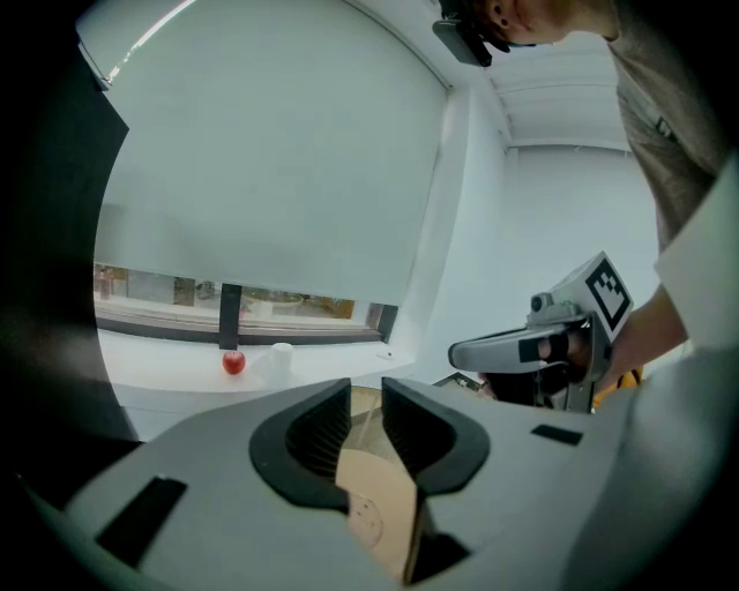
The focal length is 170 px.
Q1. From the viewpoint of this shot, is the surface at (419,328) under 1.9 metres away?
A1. Yep

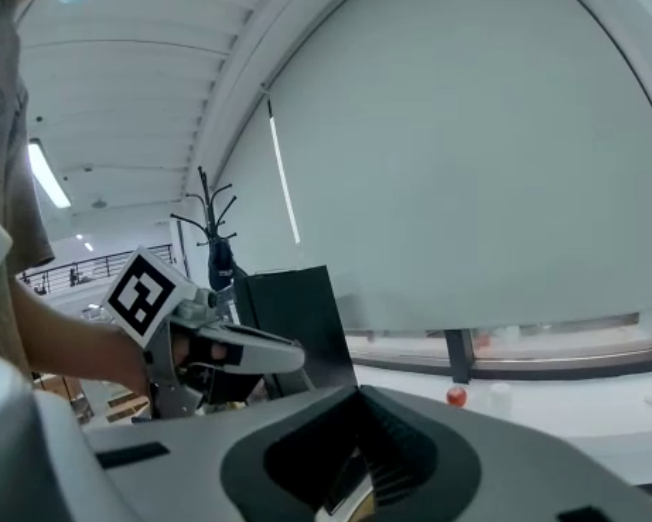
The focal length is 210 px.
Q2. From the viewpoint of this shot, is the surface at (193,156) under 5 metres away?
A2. Yep

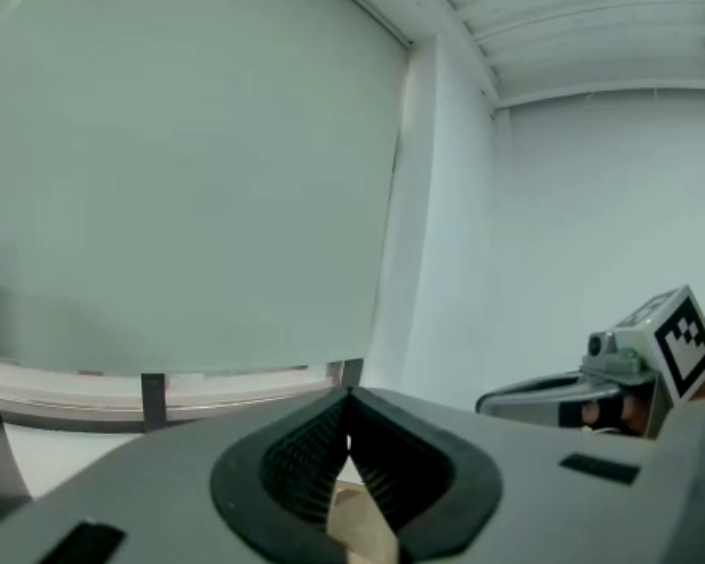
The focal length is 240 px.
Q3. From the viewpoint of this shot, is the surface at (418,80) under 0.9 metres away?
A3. Nope

